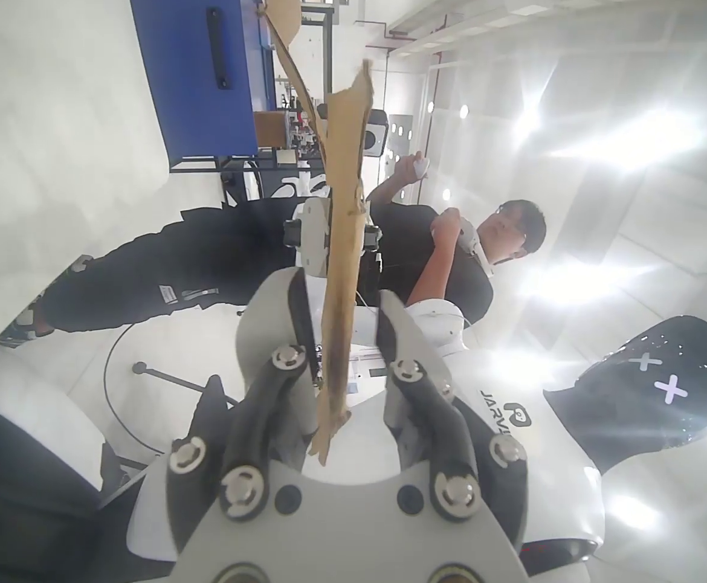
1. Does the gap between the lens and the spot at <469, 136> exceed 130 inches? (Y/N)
Y
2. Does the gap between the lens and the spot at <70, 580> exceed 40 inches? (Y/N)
N
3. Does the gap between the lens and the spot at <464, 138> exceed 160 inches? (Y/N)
Y
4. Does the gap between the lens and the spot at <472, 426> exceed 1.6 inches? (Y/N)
Y
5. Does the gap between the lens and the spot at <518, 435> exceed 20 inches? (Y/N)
N
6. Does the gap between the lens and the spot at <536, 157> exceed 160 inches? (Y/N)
Y
